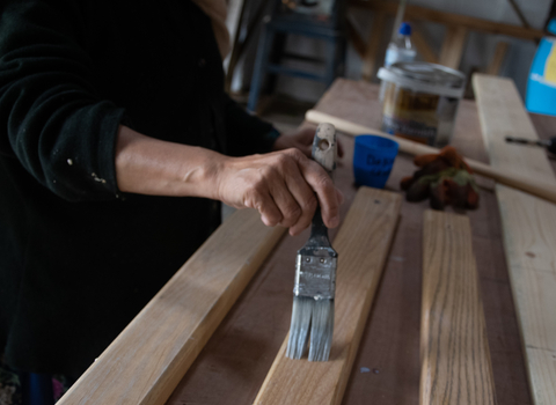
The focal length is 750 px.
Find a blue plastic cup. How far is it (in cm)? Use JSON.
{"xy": [373, 160], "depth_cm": 99.8}
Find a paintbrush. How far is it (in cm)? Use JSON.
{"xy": [316, 272], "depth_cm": 71.7}
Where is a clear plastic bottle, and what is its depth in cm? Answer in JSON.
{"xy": [399, 51], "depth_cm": 132.3}
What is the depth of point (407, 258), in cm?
87.9
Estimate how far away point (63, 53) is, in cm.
74.3
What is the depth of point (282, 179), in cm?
70.6
